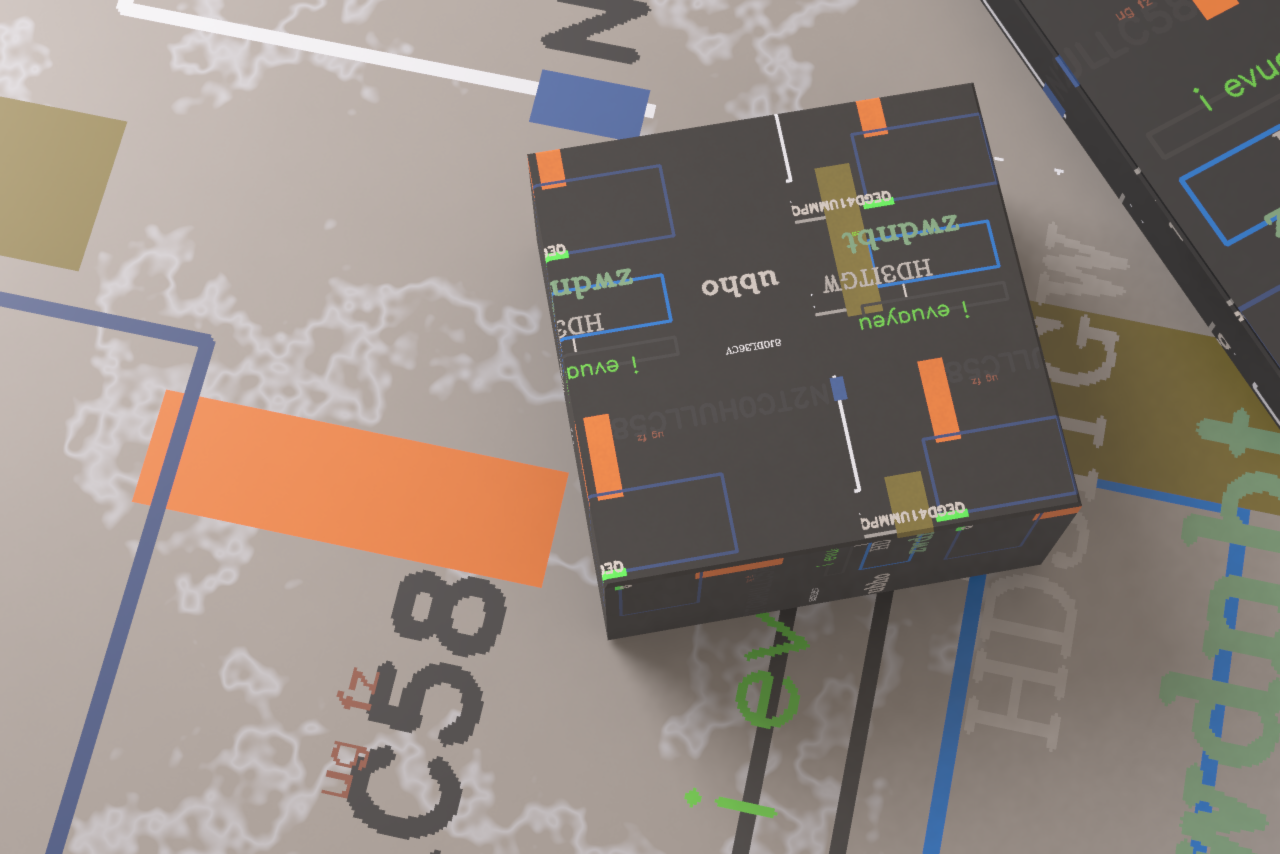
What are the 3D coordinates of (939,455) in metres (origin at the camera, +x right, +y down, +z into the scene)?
(0.062, 0.006, 0.436)

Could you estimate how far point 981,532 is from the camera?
0.439 metres

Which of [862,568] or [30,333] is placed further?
[30,333]

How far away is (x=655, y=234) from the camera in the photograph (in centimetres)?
45.2

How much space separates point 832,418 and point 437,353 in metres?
0.105

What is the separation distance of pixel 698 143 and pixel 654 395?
59 millimetres

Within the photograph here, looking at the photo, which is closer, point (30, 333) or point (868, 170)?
point (868, 170)

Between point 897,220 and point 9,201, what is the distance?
0.215m

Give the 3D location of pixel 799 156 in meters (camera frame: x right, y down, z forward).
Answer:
(0.035, -0.059, 0.458)

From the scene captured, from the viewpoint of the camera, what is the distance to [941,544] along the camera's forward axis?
17.43 inches

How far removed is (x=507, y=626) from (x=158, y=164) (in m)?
0.144

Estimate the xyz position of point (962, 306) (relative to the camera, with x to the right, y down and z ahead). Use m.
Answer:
(0.068, -0.026, 0.446)

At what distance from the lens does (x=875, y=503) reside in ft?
1.419

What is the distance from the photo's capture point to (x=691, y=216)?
45.3 cm

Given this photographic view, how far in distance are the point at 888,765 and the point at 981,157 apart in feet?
0.442

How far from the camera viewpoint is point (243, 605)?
475mm

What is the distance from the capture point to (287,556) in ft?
1.571

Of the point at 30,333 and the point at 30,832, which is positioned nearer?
the point at 30,832

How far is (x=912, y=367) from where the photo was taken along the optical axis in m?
0.442

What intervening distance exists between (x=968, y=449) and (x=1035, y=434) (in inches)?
0.57

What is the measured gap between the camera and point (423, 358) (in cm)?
49.4
